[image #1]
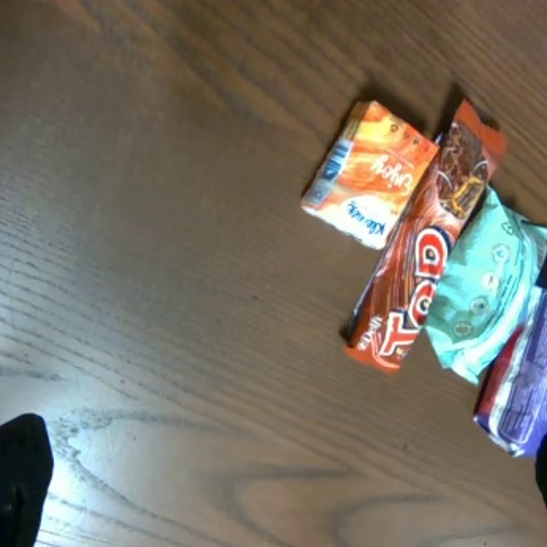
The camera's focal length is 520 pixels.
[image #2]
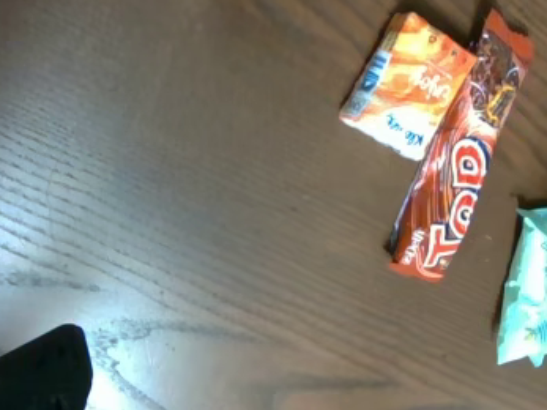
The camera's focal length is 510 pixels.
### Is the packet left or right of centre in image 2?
right

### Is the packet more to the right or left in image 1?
right

